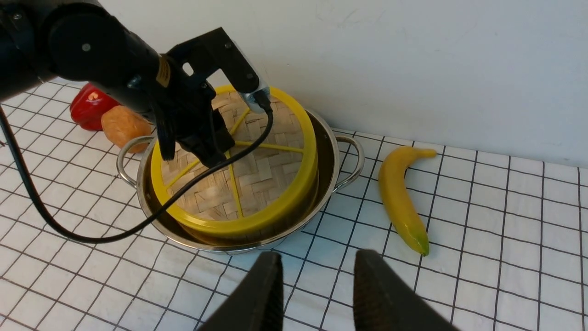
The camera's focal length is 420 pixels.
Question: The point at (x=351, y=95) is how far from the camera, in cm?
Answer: 65 centimeters

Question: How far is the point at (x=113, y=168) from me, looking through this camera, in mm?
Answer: 682 millimeters

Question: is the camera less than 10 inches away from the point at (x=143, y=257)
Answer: No

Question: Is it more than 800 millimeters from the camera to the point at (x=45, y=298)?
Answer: No

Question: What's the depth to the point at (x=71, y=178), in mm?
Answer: 674 millimeters

